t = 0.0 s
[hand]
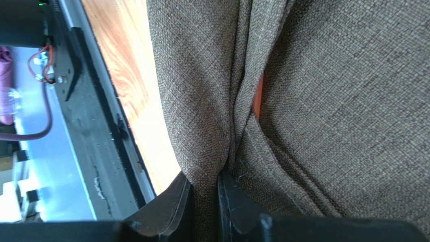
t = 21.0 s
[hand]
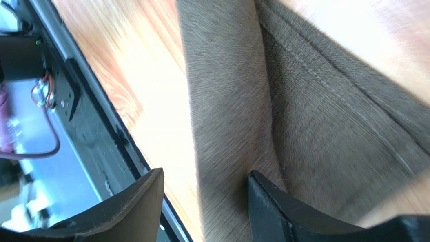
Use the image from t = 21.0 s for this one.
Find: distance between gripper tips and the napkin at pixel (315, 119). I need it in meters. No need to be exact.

0.07

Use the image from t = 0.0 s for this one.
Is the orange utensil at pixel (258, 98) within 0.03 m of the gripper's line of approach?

No.

